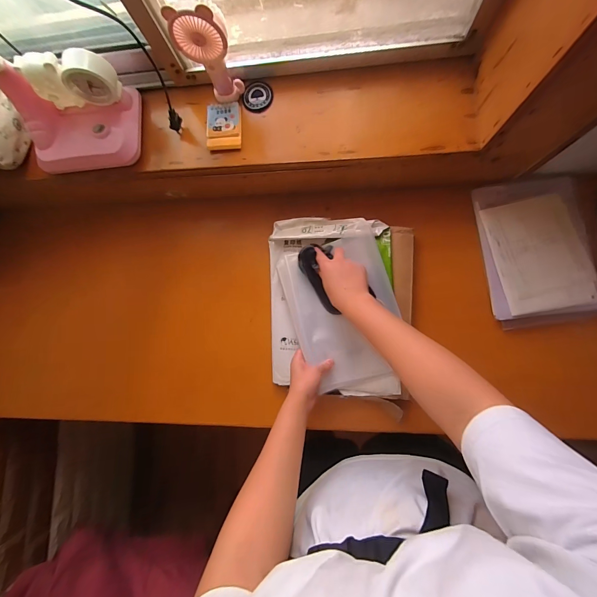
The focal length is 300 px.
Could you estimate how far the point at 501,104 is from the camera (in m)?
0.434

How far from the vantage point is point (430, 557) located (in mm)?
242

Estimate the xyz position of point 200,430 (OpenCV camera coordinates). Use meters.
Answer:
(-0.458, 0.611, 1.420)

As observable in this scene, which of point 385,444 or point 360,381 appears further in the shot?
point 385,444

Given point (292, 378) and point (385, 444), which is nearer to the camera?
point (292, 378)

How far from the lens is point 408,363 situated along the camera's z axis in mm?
398

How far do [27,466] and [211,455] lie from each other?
70.4 centimetres

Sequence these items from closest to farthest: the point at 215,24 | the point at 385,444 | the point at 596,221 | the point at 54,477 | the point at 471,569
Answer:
the point at 471,569 < the point at 215,24 < the point at 596,221 < the point at 385,444 < the point at 54,477

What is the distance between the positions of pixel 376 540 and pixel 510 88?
603mm

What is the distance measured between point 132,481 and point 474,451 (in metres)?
1.387

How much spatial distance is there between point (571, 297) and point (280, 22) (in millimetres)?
790

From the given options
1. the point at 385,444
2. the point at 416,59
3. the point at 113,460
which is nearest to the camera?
the point at 416,59

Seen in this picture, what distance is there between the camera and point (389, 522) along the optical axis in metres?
0.358

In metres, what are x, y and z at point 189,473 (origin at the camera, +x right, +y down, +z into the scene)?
(-0.480, 0.770, 1.347)

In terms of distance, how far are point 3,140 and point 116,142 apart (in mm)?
215

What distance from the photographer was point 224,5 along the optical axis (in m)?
0.425

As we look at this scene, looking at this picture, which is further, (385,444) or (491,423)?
(385,444)

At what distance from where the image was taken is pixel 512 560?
0.667 ft

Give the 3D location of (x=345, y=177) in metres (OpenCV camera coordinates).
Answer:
(0.090, -0.235, 0.573)

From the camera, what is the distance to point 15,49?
0.483 meters

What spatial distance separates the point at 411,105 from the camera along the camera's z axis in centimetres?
52.8

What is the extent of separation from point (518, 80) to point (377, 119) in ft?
0.685

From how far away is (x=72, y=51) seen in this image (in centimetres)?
47.0
